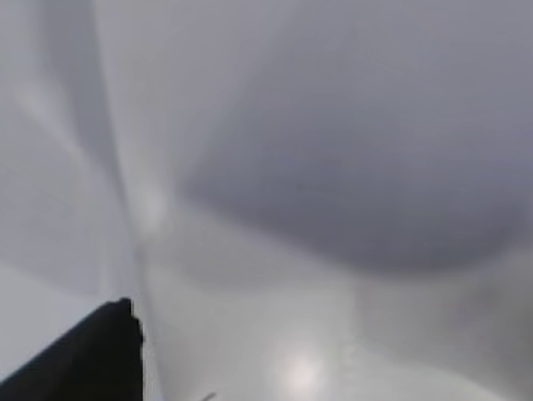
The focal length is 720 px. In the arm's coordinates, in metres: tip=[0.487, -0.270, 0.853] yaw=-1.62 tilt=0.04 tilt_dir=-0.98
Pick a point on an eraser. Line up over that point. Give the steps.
Eraser: pixel (327, 146)
Spot straight below the gripper: (343, 260)
Error right in the picture ≈ -0.003 m
Error up in the picture ≈ 0.026 m
Picture right, in the arm's axes = (cos(yaw), sin(yaw)) = (cos(-1.62), sin(-1.62)) = (-0.049, -0.999)
Picture up, in the arm's axes = (-sin(yaw), cos(yaw)) = (0.999, -0.049)
Move = error right × picture right + error up × picture up = -0.003 × (-0.049, -0.999) + 0.026 × (0.999, -0.049) = (0.026, 0.002) m
Goal = tip + move = (0.487, -0.270) + (0.026, 0.002) = (0.513, -0.268) m
Length of the move = √(0.026² + 0.002²) = 0.026 m
Already lined up (within 0.02 m)? 0.026 ≥ 0.02, so no
